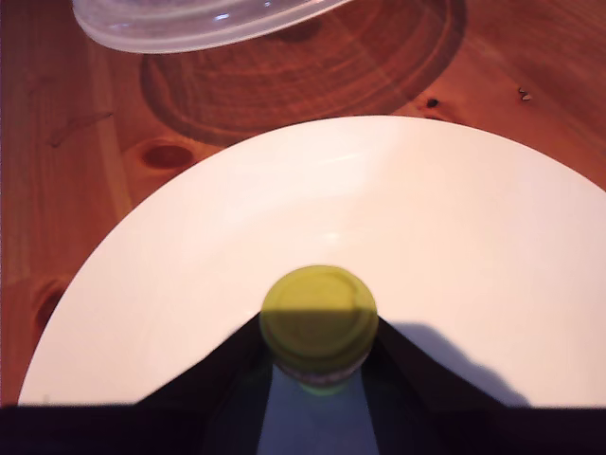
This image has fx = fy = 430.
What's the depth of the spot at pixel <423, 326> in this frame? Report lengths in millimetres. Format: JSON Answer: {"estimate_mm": 141}
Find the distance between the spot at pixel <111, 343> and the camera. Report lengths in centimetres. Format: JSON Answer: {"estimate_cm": 14.8}
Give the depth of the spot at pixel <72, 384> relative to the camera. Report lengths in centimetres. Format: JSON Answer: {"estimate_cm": 14.0}
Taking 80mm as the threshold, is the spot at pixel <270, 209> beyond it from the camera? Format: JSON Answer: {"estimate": true}
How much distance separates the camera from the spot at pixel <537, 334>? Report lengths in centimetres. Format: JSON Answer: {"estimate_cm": 13.3}
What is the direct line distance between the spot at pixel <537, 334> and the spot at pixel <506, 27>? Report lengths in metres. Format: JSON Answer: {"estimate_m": 0.173}
